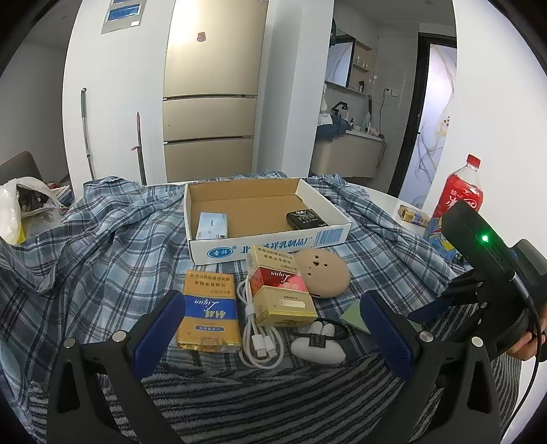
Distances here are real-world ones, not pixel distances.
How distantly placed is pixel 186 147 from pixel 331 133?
0.995 m

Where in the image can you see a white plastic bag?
(13,212)

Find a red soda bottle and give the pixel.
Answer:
(459, 194)

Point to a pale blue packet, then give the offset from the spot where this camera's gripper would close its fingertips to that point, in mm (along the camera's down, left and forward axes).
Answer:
[212, 225], offset (-42, 85, 154)

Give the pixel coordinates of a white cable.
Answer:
(261, 336)

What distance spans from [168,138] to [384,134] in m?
1.979

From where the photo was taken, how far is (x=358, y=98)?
1754mm

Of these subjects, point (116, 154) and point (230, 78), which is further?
point (116, 154)

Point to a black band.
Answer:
[317,343]

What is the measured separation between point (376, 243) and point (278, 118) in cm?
130.7

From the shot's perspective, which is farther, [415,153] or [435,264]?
[415,153]

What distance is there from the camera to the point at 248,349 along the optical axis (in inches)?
6.40

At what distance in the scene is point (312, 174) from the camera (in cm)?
167.6

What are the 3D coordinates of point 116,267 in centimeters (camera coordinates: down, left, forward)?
(4.7, 19.9, 20.8)

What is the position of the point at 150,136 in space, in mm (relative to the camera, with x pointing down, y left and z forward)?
(-698, 918, 1256)

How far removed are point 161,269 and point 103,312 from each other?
0.091m

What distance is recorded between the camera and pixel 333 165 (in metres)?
1.582

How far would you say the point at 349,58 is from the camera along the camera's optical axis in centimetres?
145.7

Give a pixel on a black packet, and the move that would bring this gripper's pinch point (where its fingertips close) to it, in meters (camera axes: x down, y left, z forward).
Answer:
(305, 218), offset (-0.054, -0.053, 0.210)

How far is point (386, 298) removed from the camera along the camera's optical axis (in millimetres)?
239

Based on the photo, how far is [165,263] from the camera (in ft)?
0.754

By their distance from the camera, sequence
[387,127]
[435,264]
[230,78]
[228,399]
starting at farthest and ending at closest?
[387,127] → [230,78] → [435,264] → [228,399]

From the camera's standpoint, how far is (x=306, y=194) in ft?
1.395
